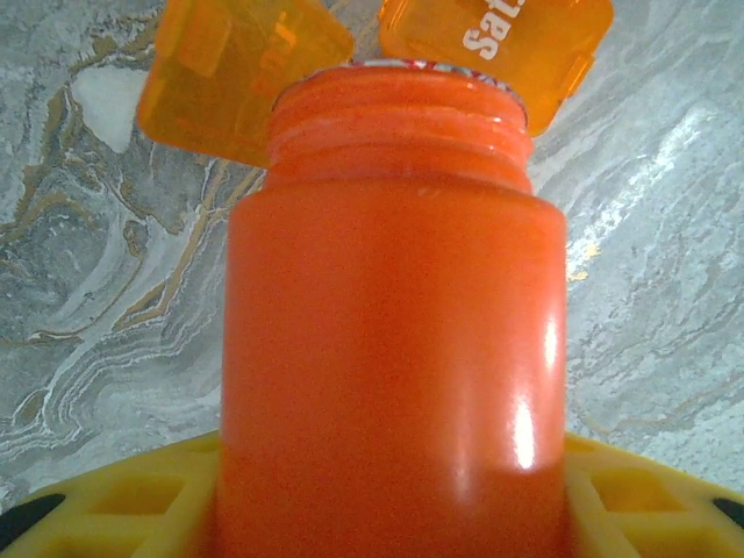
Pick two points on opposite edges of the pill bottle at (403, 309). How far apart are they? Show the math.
Real size: about 4.9 cm
Edges: (225, 308), (565, 310)
Apparent size = sqrt((565 - 225)^2 + (310 - 308)^2) = 340 px
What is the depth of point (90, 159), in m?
0.114
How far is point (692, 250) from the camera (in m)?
0.122
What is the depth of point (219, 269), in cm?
12.3
